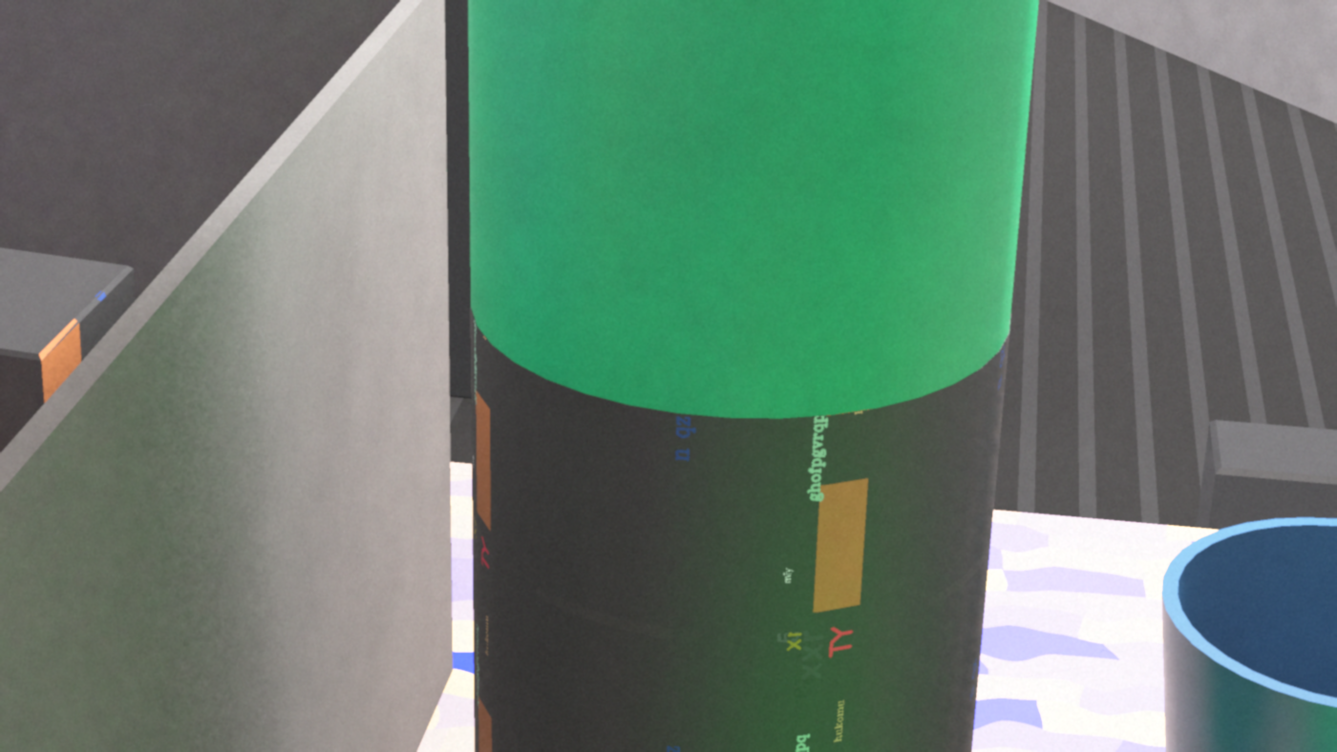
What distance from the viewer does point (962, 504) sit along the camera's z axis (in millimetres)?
399

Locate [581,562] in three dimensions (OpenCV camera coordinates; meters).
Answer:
(-0.014, 0.029, 0.392)

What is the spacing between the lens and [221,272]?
39.5 centimetres

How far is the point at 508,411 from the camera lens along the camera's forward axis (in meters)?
0.394

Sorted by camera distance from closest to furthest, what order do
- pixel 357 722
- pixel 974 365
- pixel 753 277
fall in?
pixel 753 277 → pixel 974 365 → pixel 357 722

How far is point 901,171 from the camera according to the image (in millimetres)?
362

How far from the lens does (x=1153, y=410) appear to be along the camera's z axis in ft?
8.396

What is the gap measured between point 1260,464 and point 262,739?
1430 mm

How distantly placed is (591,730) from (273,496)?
0.074 meters

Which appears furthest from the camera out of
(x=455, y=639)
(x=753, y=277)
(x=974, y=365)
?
(x=455, y=639)

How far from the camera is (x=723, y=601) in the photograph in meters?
0.386

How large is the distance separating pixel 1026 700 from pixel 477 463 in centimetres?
22.5

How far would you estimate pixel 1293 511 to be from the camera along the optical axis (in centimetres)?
178.2

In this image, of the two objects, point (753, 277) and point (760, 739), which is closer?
point (753, 277)

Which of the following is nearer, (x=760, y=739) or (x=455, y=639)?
(x=760, y=739)

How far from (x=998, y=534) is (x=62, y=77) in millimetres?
272

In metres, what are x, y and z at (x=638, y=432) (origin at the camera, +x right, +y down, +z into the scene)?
(-0.004, 0.009, 0.378)

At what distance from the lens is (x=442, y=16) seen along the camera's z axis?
53.0 cm

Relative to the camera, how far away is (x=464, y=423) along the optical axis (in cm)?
249.4

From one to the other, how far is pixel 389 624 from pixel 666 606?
15.4cm

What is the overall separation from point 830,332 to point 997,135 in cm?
3.9

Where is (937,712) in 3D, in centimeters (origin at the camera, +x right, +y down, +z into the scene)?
(4.4, 5.5, 41.3)

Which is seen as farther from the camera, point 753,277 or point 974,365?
point 974,365
